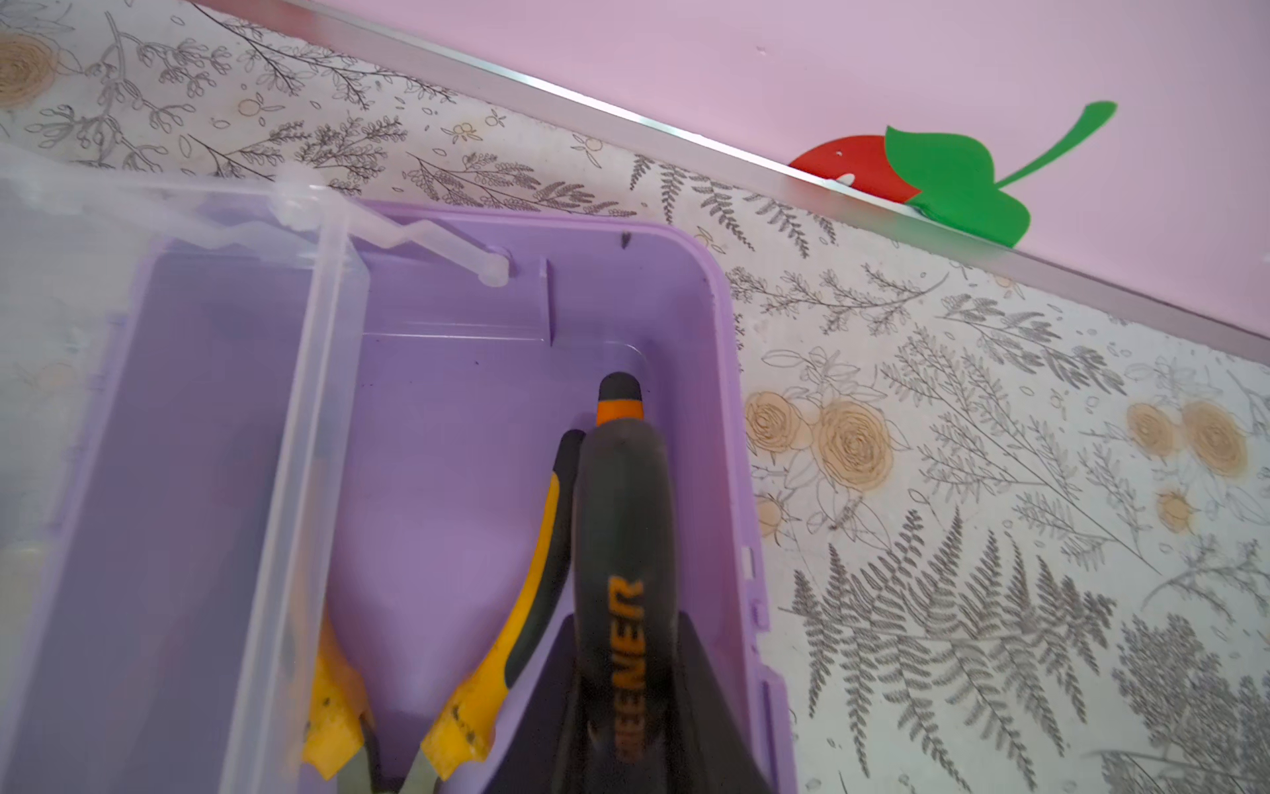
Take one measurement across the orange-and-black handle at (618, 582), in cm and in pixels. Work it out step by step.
Real size: about 1.5 cm
Edge pixels: (574, 583), (676, 581)
Size in pixels = sqrt((676 - 574)^2 + (583 - 581)^2) = 102 px
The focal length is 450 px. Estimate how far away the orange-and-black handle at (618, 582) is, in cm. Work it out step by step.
Depth = focal length * real size / size in pixels = 450 * 1.5 / 102 = 6.6 cm
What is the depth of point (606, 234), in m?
0.135
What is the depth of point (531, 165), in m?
0.222
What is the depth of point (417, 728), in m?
0.148
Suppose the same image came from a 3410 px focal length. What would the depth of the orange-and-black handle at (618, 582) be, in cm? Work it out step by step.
Depth = focal length * real size / size in pixels = 3410 * 1.5 / 102 = 50.1 cm
